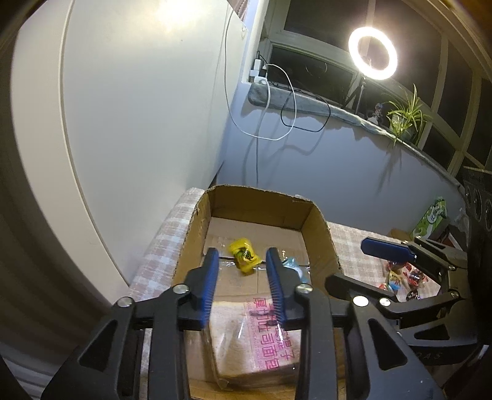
Prompt: Is the yellow candy wrapper's width under 1 centimetre? Answer yes or no.
Response: No

Prompt: The cardboard box located at 286,222 — depth? Tell me briefly.
Response: It's 30.6 centimetres away.

Prompt: Report the depth value at the yellow candy wrapper. Tell me briefly.
Response: Close to 24.0 centimetres.

